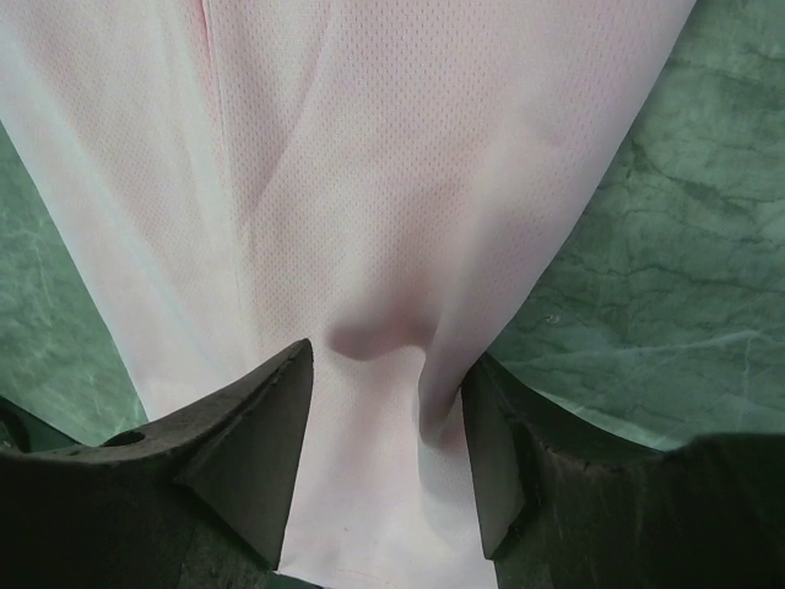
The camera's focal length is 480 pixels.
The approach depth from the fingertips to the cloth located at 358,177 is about 2.6 centimeters.
